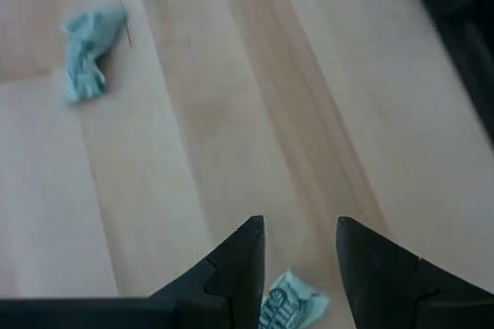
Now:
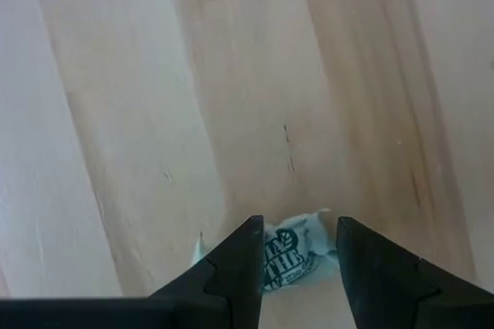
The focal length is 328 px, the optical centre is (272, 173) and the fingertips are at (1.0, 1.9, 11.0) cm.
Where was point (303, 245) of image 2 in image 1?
[292, 295]
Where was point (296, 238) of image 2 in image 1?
[284, 292]
